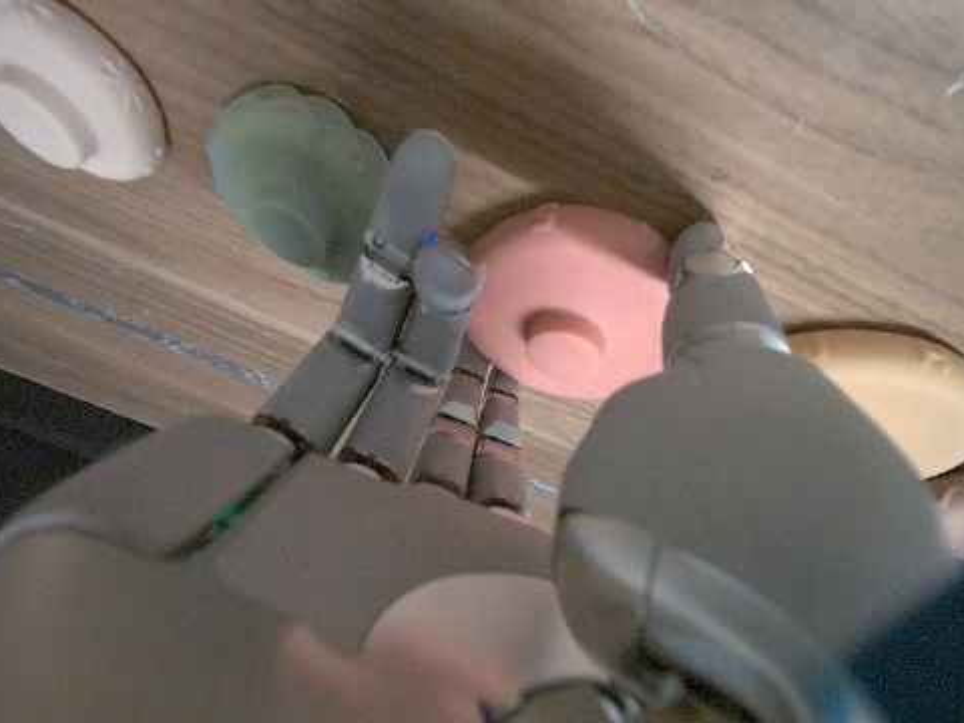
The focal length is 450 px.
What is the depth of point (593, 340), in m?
0.135
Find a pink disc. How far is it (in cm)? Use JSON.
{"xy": [569, 302], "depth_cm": 13.3}
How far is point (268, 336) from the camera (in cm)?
25.0
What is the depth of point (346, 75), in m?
0.120
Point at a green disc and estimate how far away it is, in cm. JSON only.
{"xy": [294, 177], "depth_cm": 12.6}
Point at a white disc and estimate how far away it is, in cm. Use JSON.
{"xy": [59, 87], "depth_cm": 12.7}
